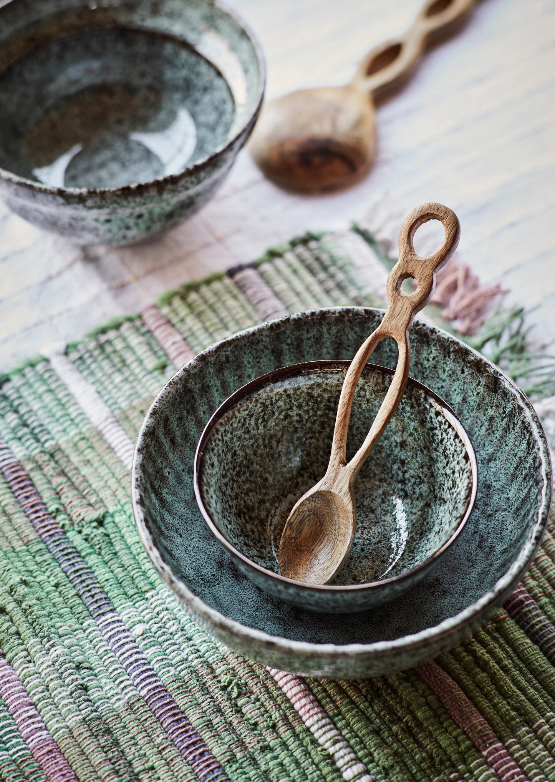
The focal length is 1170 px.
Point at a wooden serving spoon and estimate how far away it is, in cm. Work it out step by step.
Location: (335, 491)
Opposite edges: (301, 578), (438, 203)
Size in pixels = √((438 − 301)² + (578 − 203)²) = 399 px
Actual size ≈ 19.0 cm
Distance = focal length × actual size ÷ size in pixels = 1170 × 19.0 ÷ 399 = 55.7 cm
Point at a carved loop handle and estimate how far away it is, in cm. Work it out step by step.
Location: (393, 330)
Opposite edges: (346, 478), (440, 206)
Size in pixels = √((440 − 346)² + (478 − 206)²) = 288 px
Actual size ≈ 13.6 cm
Distance = focal length × actual size ÷ size in pixels = 1170 × 13.6 ÷ 288 = 55.2 cm
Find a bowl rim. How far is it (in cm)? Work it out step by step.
Location: (322, 368)
Opposite edges: (202, 434), (468, 518)
Size in pixels = √((468 − 202)² + (518 − 434)²) = 279 px
Actual size ≈ 13.2 cm
Distance = focal length × actual size ÷ size in pixels = 1170 × 13.2 ÷ 279 = 55.4 cm
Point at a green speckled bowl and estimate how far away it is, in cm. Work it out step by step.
Location: (298, 457)
Opposite edges: (197, 455), (471, 507)
Size in pixels = √((471 − 197)² + (507 − 455)²) = 279 px
Actual size ≈ 13.9 cm
Distance = focal length × actual size ÷ size in pixels = 1170 × 13.9 ÷ 279 = 58.3 cm
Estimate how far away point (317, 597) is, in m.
0.501
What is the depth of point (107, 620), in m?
0.589
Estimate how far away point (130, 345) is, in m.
0.712
